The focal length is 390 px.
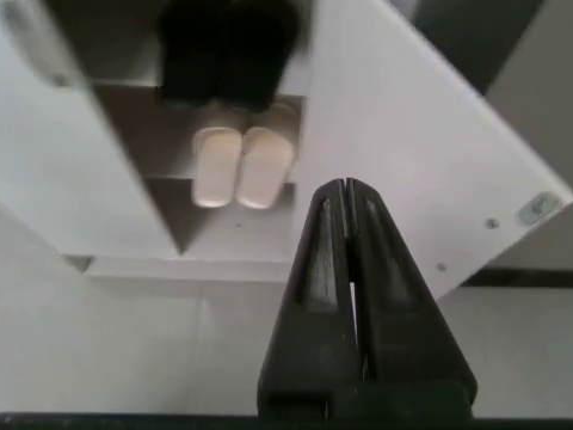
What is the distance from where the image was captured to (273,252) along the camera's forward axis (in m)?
0.882

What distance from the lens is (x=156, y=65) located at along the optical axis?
570 mm

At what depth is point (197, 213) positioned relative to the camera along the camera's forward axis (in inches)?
36.69

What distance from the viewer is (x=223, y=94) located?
0.522 metres

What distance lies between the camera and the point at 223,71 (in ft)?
1.718

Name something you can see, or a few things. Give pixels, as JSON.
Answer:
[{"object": "door", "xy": [417, 155]}]

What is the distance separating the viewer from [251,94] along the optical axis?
519mm
